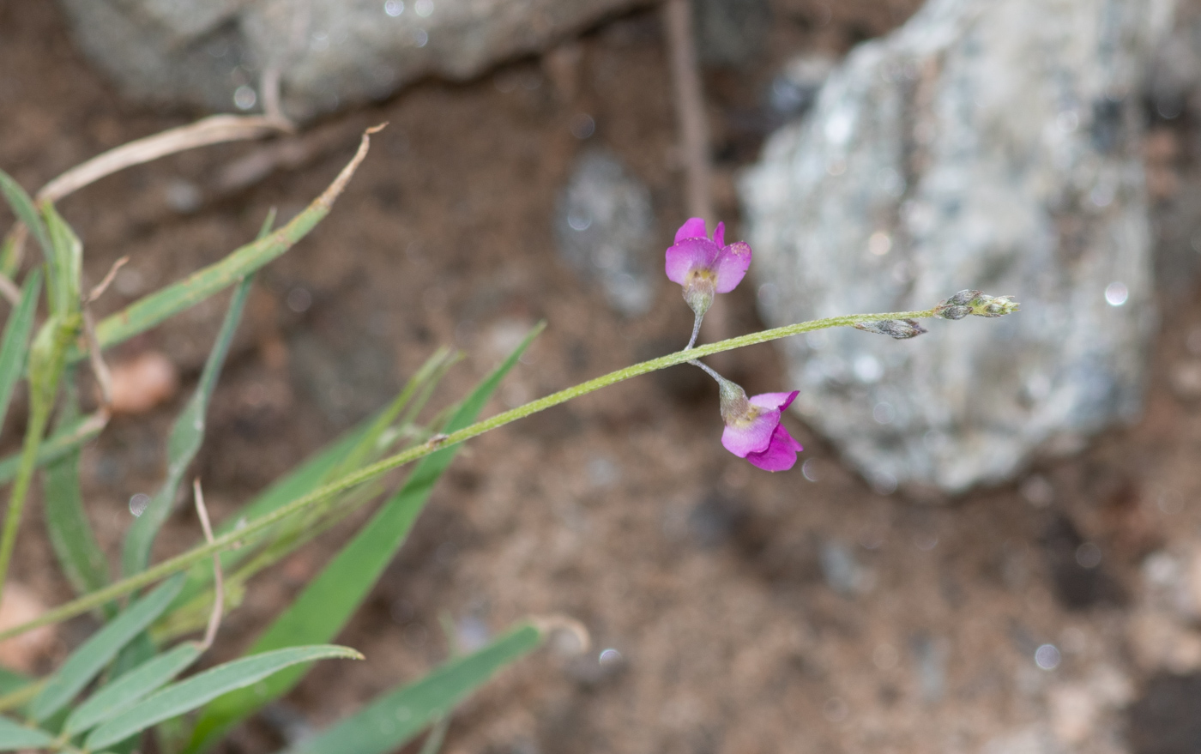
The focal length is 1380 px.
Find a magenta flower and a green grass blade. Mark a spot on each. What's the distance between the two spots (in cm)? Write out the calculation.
Magenta flower: pixel (705, 263), depth ≈ 11.1 cm
Green grass blade: pixel (182, 443), depth ≈ 14.0 cm
Difference across the image ≈ 5.3 cm
Depth difference = 14.0 - 11.1 = 2.9 cm
Distance = √(difference across the image² + depth difference²) = √(5.3² + 2.9²) = 6.0 cm
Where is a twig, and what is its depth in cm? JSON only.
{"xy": [162, 149], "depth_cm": 14.9}
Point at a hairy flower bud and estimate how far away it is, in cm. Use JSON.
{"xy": [975, 305], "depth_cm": 10.1}
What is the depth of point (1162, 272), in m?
0.220
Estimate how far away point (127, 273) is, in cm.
19.7
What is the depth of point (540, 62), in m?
0.208
